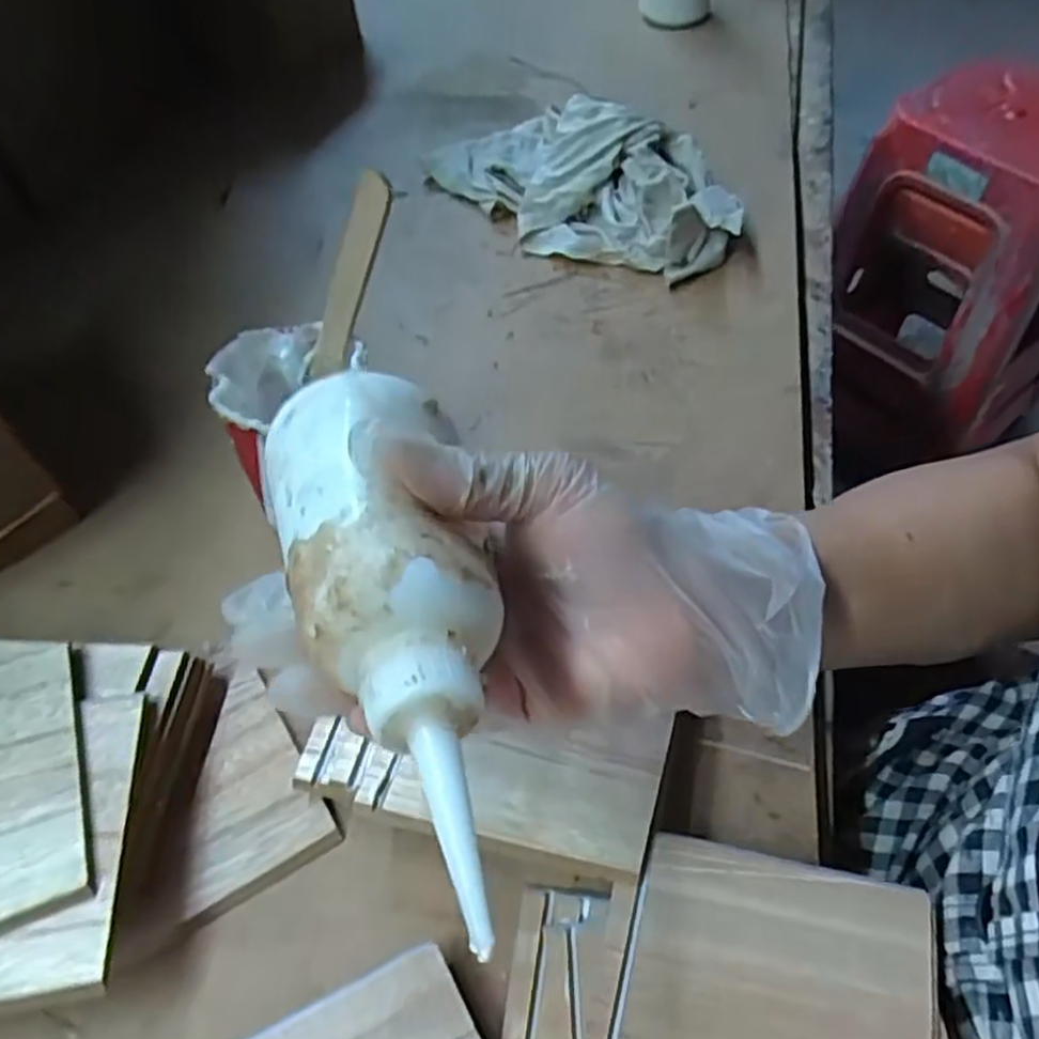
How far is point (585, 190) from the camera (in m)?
0.492
